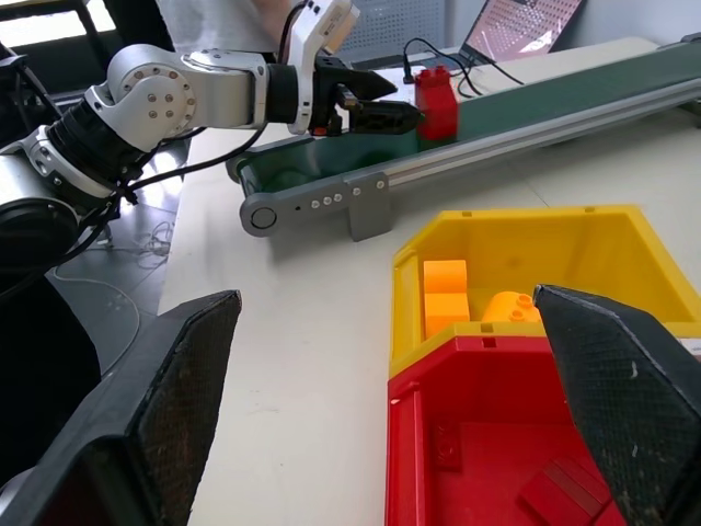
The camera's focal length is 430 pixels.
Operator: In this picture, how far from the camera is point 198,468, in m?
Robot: 0.074 m
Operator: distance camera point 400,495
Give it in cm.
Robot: 19.9 cm
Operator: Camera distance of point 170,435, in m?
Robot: 0.064 m
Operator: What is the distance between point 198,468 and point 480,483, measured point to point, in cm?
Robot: 20.5 cm
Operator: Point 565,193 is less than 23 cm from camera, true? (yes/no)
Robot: no
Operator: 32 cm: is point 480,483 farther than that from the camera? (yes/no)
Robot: no
